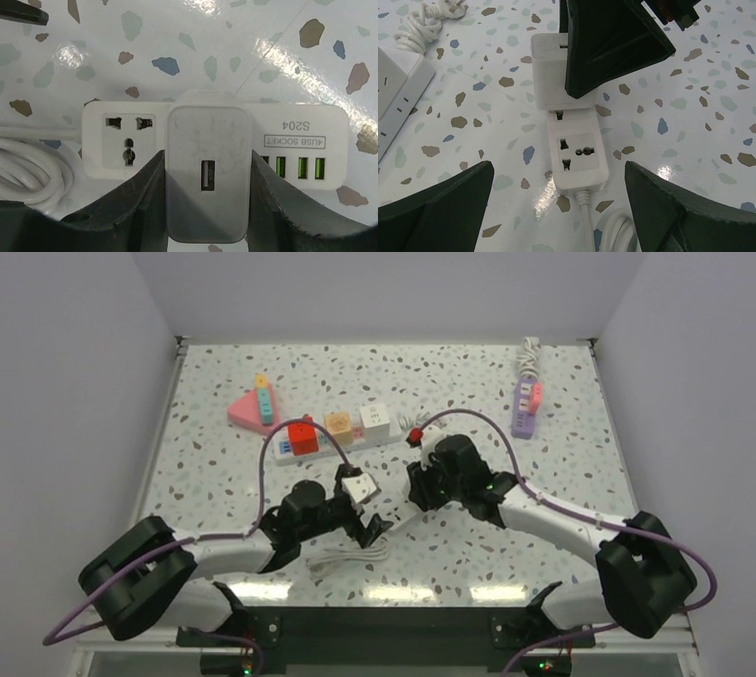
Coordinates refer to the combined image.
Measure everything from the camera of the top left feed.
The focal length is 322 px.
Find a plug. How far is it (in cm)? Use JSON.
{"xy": [209, 162], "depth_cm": 11.8}
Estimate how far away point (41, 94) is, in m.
0.233
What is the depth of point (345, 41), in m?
0.202
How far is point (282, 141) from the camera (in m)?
0.183
